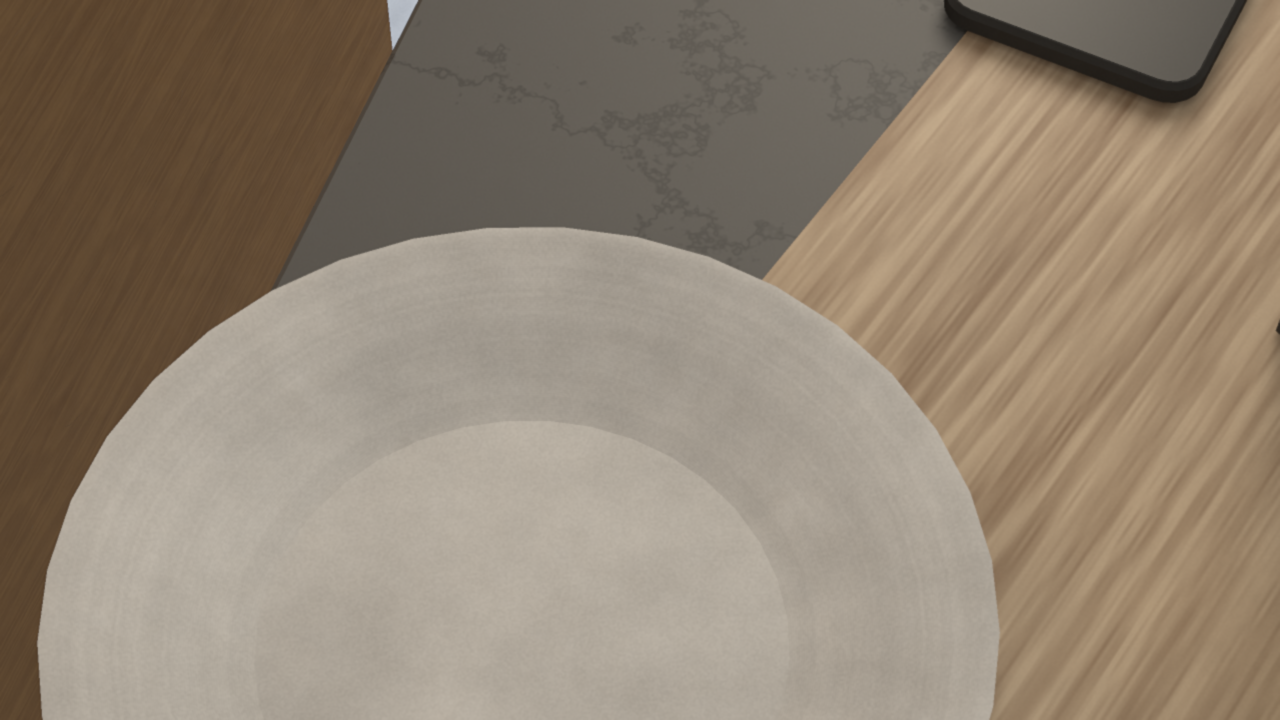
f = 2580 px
- closer to viewer the spot at (27, 655) vs the spot at (297, 659): spot at (297, 659)
- the spot at (365, 253)–the spot at (469, 633) distance (mm): 106
- the spot at (469, 633) distance from viewpoint (mm): 613
- depth at the spot at (609, 391) (mm): 650
- depth to the spot at (309, 554) (mm): 625
